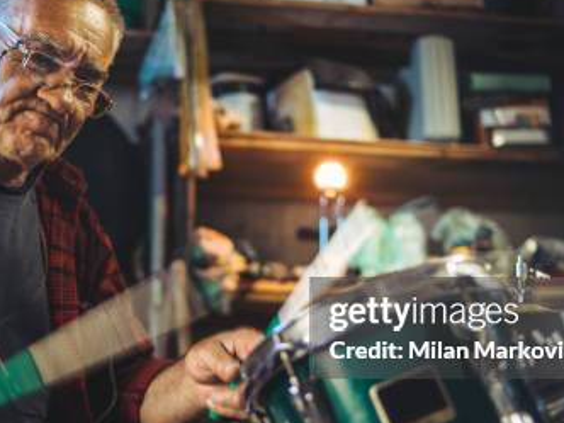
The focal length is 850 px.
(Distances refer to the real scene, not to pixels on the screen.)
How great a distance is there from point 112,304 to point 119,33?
605mm

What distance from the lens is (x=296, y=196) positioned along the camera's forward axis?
3190 millimetres

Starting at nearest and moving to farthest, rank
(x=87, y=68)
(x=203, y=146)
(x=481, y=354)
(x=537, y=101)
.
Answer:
(x=481, y=354)
(x=87, y=68)
(x=203, y=146)
(x=537, y=101)

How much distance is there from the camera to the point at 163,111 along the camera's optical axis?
272 centimetres

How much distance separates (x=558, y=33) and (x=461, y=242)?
83 cm

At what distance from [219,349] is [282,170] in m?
1.40

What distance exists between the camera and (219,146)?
8.55 feet

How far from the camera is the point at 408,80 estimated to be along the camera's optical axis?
2.99 metres

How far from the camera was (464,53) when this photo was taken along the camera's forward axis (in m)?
3.30

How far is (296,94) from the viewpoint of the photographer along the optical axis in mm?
2776

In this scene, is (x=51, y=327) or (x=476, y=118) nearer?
(x=51, y=327)

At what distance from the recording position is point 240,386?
1.23 meters

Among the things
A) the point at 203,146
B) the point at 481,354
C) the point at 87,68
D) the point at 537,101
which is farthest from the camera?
the point at 537,101

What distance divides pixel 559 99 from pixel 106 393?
2.00 metres

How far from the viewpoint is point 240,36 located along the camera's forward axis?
312 centimetres

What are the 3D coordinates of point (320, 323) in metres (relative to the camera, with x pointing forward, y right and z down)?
(1.09, 0.05, 0.14)

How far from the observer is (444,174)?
3026 mm

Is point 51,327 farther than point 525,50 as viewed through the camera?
No

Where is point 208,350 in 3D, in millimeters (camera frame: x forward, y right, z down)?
(1557, -136, 256)

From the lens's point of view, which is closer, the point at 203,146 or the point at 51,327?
the point at 51,327

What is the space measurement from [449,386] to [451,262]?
16 centimetres

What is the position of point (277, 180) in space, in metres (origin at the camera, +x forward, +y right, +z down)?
(3.01, -0.02, -0.11)

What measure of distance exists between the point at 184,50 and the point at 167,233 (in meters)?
0.61
